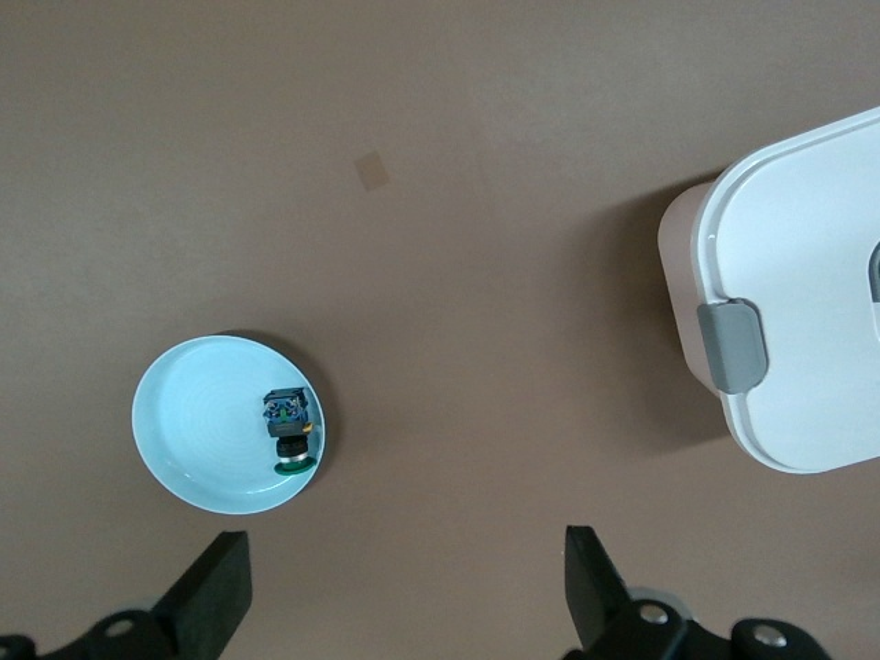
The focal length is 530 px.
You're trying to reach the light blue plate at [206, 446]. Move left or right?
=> left
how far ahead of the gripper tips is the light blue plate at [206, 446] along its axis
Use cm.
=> 35.9 centimetres
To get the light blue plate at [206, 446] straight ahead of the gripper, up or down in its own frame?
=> down
